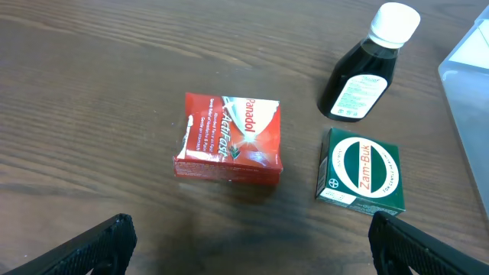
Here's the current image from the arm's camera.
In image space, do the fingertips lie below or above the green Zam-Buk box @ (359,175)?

In the shot, the fingertips are below the green Zam-Buk box @ (359,175).

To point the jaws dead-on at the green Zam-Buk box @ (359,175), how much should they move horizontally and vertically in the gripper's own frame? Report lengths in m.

Go 0.091 m right and 0.042 m down.

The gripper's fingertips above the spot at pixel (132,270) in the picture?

Yes.

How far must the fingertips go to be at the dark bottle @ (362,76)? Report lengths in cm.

roughly 17.5 cm

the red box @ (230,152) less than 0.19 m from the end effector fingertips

Yes.

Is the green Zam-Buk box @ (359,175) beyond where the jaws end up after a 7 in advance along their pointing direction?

No.

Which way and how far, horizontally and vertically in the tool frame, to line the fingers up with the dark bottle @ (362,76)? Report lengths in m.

Shift 0.099 m right and 0.027 m up.

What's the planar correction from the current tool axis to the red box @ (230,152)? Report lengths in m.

The gripper should go 0.012 m left and 0.022 m down.

